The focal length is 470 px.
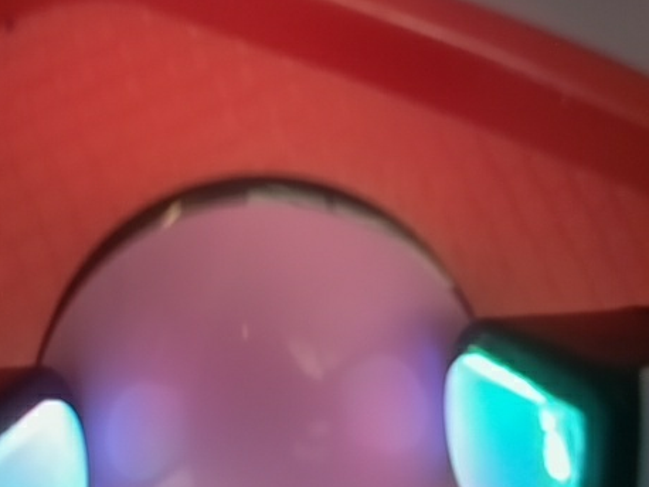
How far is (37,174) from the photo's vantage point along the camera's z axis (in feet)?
0.311

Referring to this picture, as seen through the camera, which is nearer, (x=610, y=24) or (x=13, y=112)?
(x=13, y=112)

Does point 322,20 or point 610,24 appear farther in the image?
point 610,24

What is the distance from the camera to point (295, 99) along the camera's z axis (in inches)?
4.09

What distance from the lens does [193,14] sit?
3.89 inches

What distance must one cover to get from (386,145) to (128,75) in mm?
60

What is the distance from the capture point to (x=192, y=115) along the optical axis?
100 mm

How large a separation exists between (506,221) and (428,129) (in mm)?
27

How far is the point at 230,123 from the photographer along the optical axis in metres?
0.102

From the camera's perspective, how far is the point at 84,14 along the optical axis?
0.097 m

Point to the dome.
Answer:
(261, 353)

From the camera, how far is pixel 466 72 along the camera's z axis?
0.099 metres

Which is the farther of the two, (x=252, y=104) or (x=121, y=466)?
(x=252, y=104)

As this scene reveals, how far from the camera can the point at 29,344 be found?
9.4cm

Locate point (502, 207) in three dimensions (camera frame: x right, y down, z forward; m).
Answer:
(0.040, -0.008, 0.110)

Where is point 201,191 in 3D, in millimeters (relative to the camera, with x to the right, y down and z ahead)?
(-26, -11, 100)

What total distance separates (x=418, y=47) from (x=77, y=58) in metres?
0.075
